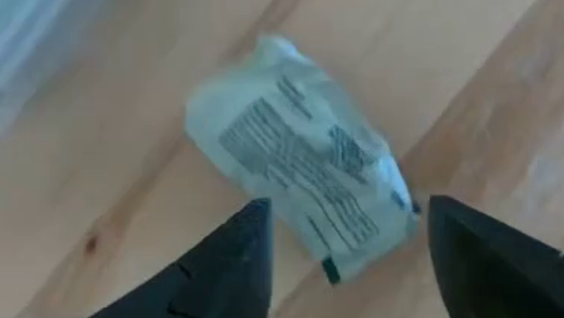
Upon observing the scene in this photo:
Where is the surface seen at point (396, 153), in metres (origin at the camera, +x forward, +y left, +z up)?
(0.112, -0.027, 0.001)

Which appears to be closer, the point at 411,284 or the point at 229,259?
the point at 229,259

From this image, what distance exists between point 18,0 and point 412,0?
0.084 meters

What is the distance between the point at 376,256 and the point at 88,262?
6.7 cm

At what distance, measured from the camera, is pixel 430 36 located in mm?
108

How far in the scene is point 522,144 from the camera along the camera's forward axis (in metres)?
0.113

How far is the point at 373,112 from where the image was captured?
0.111m

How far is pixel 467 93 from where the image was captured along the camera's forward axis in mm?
110

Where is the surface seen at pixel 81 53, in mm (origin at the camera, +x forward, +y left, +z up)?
(106, 44, 23)

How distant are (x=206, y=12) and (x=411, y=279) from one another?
0.260ft

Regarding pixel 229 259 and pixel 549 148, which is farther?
pixel 549 148

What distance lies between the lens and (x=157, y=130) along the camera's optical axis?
110mm

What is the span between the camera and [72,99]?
108 mm

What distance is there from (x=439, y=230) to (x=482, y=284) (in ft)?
0.062

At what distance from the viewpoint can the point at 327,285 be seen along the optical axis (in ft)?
0.387

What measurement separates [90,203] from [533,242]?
0.092 metres

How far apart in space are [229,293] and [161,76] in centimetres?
5.7

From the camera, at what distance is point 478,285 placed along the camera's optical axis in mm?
82

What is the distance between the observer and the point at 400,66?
0.109m

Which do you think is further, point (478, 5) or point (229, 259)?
point (478, 5)

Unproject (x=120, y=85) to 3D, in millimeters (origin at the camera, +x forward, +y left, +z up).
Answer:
(108, 36, 16)
